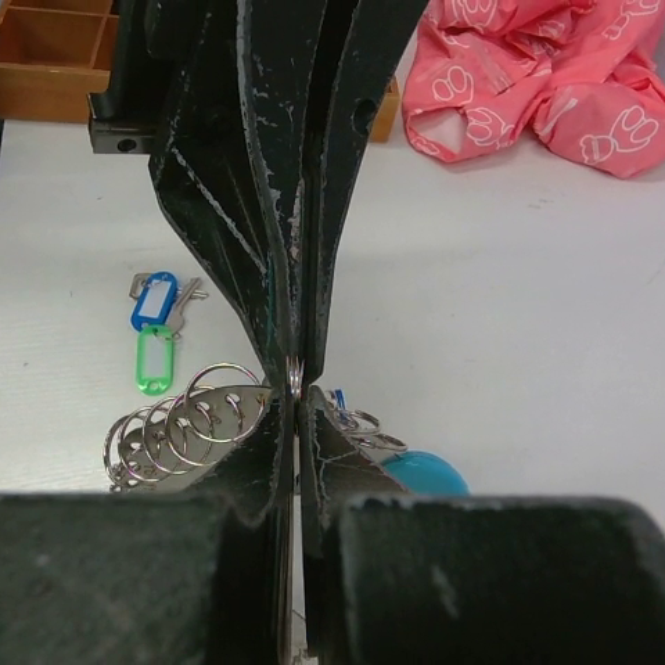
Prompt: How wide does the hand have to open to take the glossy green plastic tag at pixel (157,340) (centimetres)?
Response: 2 cm

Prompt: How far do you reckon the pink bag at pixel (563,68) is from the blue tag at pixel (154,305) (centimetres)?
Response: 49 cm

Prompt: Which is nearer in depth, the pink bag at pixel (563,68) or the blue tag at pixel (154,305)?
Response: the blue tag

